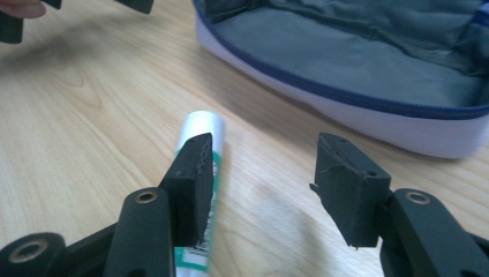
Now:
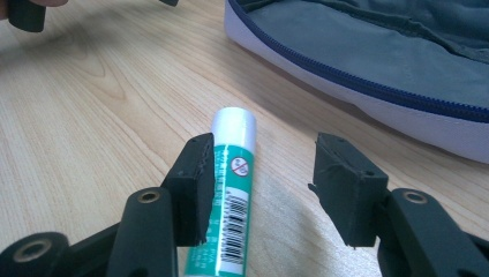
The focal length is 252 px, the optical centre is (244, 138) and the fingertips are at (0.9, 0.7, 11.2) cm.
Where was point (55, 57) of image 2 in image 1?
[36, 68]
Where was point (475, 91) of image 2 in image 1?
[425, 90]
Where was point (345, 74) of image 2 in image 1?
[307, 79]
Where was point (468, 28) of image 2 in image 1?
[422, 31]
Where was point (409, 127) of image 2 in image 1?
[361, 125]
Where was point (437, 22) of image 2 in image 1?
[395, 26]
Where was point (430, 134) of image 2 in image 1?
[379, 131]
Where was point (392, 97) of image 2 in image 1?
[348, 99]
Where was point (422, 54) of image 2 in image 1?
[380, 57]
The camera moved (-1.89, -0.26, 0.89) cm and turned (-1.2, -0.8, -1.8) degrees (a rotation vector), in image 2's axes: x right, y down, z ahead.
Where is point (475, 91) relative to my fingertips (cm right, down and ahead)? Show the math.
Same point in image 1: (425, 90)
Lens distortion: small
Without the rotation = (425, 90) rotated by (1.2, 0.8, 1.8) degrees = (433, 90)
Shift in x = 433 - 475 = -42 px
Pixels from centre = 433 - 244 = 189 px
Depth = (focal length * move right - pixels from centre * move ahead) / shift = (252 * (-1.89) - 189 * 0.89) / (-42) = (-476.28 - 168.21) / (-42) = -644.49 / (-42) = 15.3 cm
Right of the camera: about 14.2 cm
Down from the camera: about -2.9 cm
From the fingertips = (right, down, depth) - fingertips = (14.2, -2.9, 15.3) - (0.9, 0.7, 11.2) = (13.3, -3.6, 4.1) cm
Between the fingers? no
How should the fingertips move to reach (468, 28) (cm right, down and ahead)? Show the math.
Same point in image 1: (422, 31)
Lens distortion: small
Without the rotation = (422, 31) rotated by (1.2, 0.8, 1.8) degrees = (432, 29)
Shift in x = 432 - 468 = -36 px
Pixels from centre = 432 - 244 = 188 px
Depth = (focal length * move right - pixels from centre * move ahead) / shift = (252 * (-1.89) - 188 * 0.89) / (-36) = (-476.28 - 167.32) / (-36) = -643.6 / (-36) = 17.9 cm
Right of the camera: about 16.1 cm
Down from the camera: about -7.9 cm
From the fingertips = (right, down, depth) - fingertips = (16.1, -7.9, 17.9) - (0.9, 0.7, 11.2) = (15.2, -8.6, 6.7) cm
Between the fingers? no
